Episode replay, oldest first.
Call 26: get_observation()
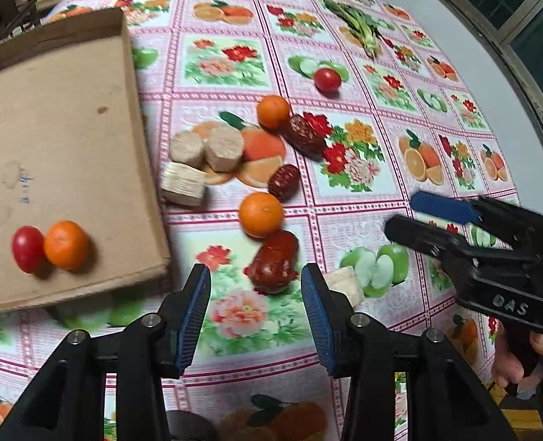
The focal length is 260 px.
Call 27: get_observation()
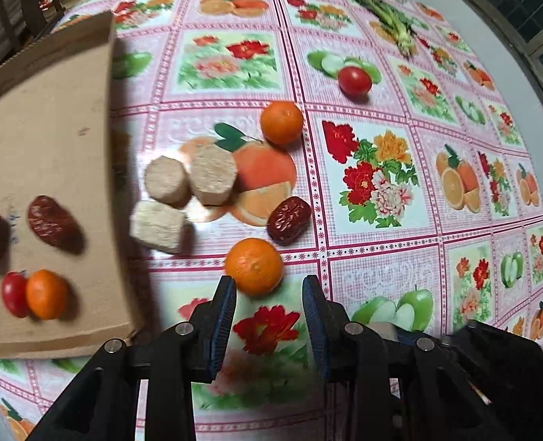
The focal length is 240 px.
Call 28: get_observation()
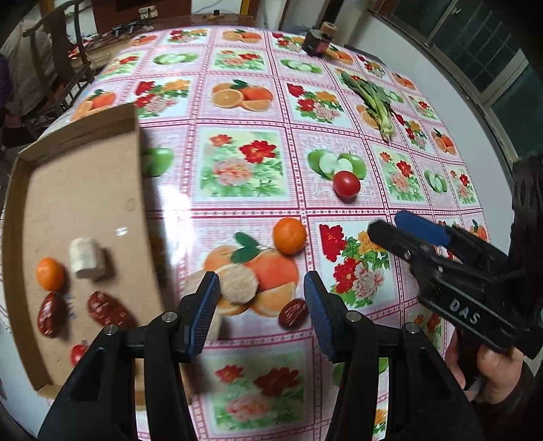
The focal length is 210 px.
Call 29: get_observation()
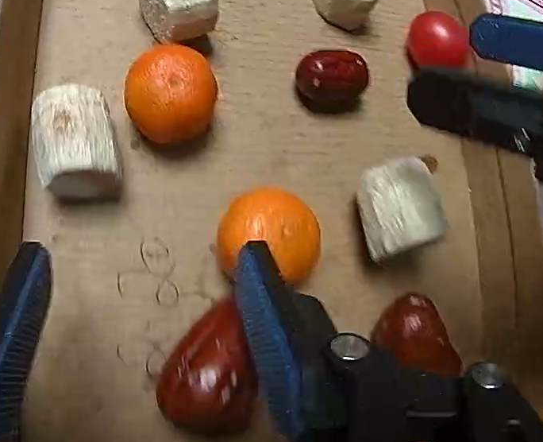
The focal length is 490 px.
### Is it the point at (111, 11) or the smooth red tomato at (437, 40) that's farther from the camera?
the smooth red tomato at (437, 40)

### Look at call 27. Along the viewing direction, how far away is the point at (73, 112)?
5.8 inches

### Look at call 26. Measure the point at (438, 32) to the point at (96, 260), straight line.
34.3 inches

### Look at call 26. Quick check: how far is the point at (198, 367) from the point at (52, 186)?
7.1 inches

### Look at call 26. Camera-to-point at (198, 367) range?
6.4 inches

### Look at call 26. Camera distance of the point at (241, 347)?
6.9 inches

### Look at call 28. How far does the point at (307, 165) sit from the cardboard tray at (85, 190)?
10.4 inches

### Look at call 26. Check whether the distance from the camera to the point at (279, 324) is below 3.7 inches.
no

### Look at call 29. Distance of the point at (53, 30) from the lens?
6.5 inches

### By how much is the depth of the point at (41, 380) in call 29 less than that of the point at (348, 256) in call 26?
3.1 inches

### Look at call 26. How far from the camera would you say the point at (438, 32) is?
18.5 inches

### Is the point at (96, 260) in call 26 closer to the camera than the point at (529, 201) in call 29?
yes

